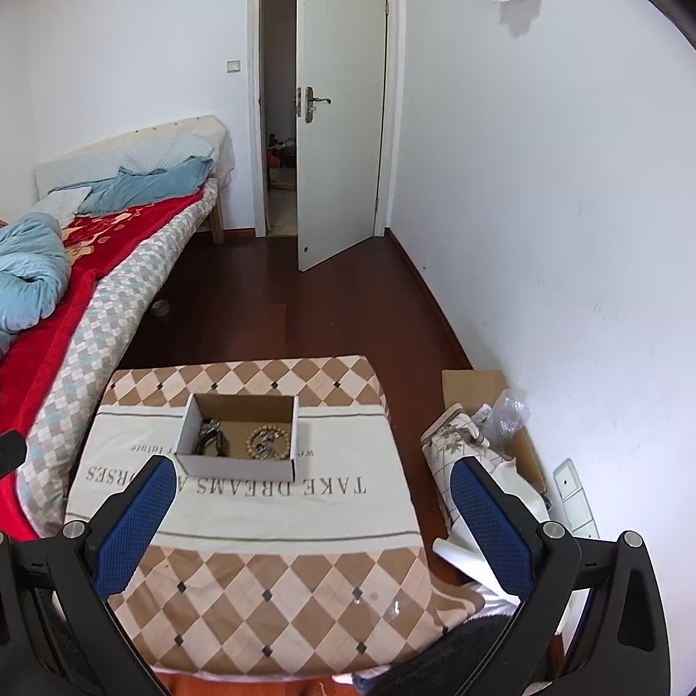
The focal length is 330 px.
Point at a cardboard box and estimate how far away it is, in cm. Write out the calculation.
Position in the image: (241, 414)
Edges: (178, 434), (297, 439)
Size in the image = √((297 - 178)² + (439 - 434)²) = 119 px
Physical size ≈ 19.4 cm
Distance from the camera = focal length × physical size / size in the image = 330 × 19.4 / 119 = 53.8 cm
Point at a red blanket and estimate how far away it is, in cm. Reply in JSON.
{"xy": [99, 245], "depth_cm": 117.0}
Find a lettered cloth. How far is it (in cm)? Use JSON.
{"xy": [304, 579], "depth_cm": 38.2}
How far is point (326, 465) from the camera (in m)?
0.517
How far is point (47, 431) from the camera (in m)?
0.508
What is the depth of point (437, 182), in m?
1.348
